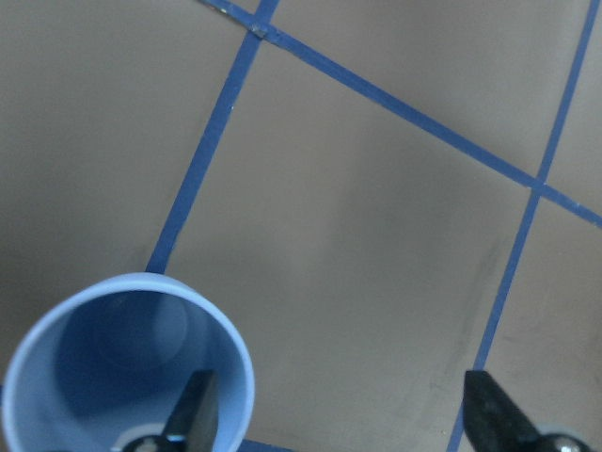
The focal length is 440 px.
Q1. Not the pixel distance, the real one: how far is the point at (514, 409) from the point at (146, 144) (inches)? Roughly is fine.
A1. I'd say 9 in.

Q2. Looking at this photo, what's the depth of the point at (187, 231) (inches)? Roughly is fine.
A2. The camera is 11 in from the point at (187, 231).

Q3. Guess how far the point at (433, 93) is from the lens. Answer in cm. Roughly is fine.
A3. 33 cm.

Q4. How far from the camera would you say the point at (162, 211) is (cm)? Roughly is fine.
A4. It's about 27 cm away.

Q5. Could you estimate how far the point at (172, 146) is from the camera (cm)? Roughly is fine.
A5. It's about 27 cm away.

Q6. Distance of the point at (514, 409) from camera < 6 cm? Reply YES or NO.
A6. NO.

